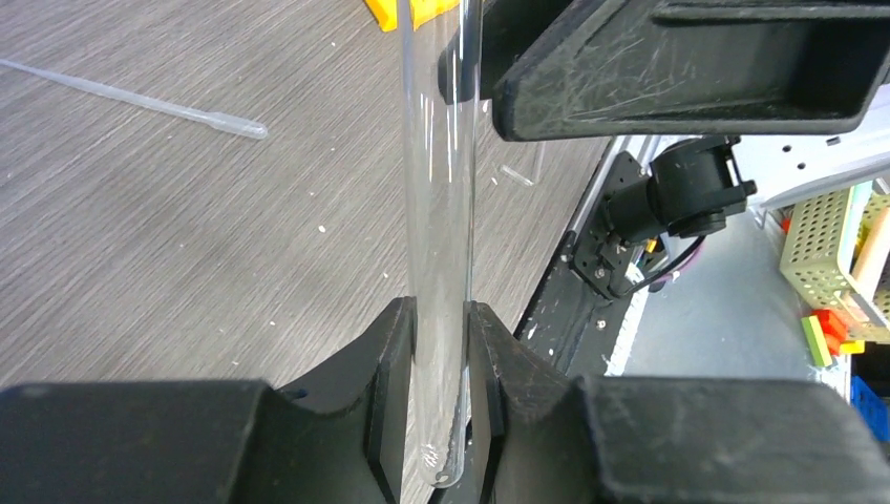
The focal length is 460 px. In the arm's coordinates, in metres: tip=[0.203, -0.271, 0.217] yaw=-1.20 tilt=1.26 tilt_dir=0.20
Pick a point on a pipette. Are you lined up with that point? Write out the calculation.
Pipette: at (220, 121)
Going straight down, the gripper lands at: (299, 366)
Offset right in the picture ≈ -0.079 m
Offset up in the picture ≈ 0.168 m
Picture right, in the arm's axes = (cos(yaw), sin(yaw)) = (cos(-1.20), sin(-1.20)) = (0.362, -0.932)
Picture up, in the arm's axes = (-sin(yaw), cos(yaw)) = (0.932, 0.362)
Move = offset right × picture right + offset up × picture up = -0.079 × (0.362, -0.932) + 0.168 × (0.932, 0.362) = (0.128, 0.134) m
Target = tip + move = (0.203, -0.271) + (0.128, 0.134) = (0.331, -0.137) m
Length of the move = √(0.128² + 0.134²) = 0.185 m
Lined up (within 0.02 m)? 0.185 ≥ 0.02, so no
